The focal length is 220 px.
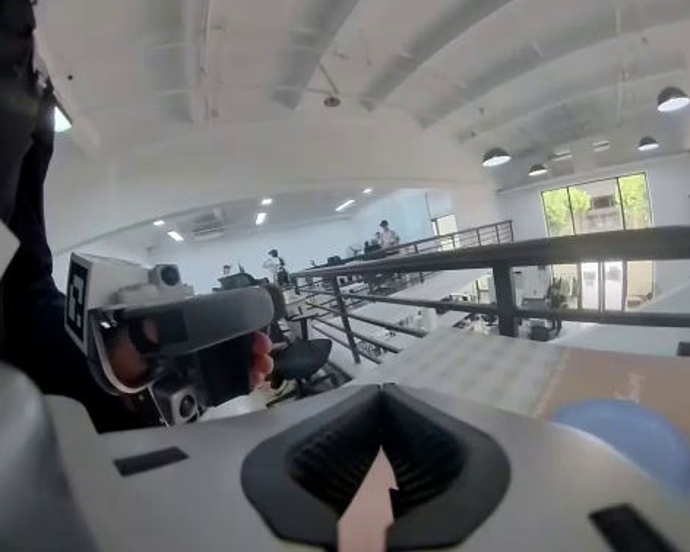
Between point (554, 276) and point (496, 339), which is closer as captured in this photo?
point (496, 339)

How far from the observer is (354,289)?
4334 millimetres

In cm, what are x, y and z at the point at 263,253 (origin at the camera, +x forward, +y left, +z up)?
(715.5, 265.7, 73.3)

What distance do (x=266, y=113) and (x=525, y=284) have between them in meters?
8.837

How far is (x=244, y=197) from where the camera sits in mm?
2906

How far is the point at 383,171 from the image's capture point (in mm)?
3852

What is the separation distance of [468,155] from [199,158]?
5.950 meters

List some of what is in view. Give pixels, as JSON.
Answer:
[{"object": "large blue plate", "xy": [623, 440]}]

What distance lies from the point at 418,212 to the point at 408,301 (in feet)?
18.515

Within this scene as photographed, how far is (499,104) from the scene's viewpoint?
3.206 m

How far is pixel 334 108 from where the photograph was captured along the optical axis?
127.30 inches

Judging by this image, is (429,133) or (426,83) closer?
(426,83)

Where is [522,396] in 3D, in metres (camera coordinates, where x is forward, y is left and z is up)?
(0.319, -0.343, -0.244)

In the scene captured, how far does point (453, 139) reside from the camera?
15.270 feet

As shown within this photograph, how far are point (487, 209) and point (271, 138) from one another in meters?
6.008

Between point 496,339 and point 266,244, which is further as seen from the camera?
point 266,244

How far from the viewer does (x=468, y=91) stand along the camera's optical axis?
2.992 metres

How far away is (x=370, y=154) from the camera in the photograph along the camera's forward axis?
3725 mm
